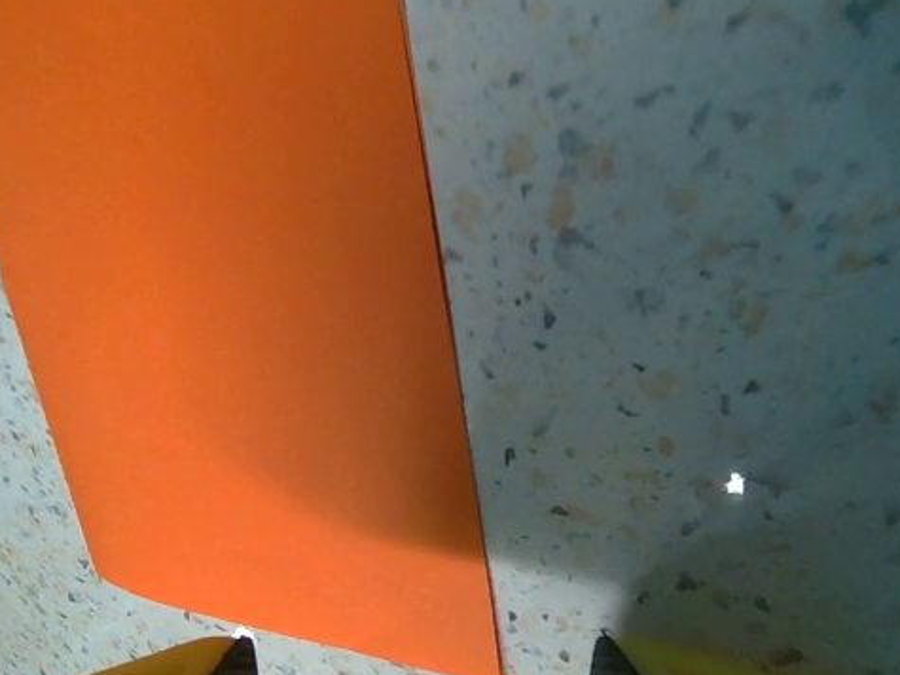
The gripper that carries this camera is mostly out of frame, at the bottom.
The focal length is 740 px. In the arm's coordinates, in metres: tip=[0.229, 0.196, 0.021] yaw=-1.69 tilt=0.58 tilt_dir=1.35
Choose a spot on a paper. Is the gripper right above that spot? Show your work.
Paper: at (222, 275)
Going straight down, the gripper lands at: (480, 606)
Error right in the picture ≈ -0.043 m
Error up in the picture ≈ 0.043 m
Picture right, in the arm's axes = (cos(yaw), sin(yaw)) = (cos(-1.69), sin(-1.69)) = (-0.119, -0.993)
Picture up, in the arm's axes = (-sin(yaw), cos(yaw)) = (0.993, -0.119)
Move = error right * picture right + error up * picture up = -0.043 * (-0.119, -0.993) + 0.043 * (0.993, -0.119) = (0.048, 0.038) m
New position = tip + move = (0.229, 0.196) + (0.048, 0.038) = (0.277, 0.234) m
Length of the move = sqrt(0.048^2 + 0.038^2) = 0.061 m
Lined up (within 0.02 m)? 0.061 >= 0.02, so no
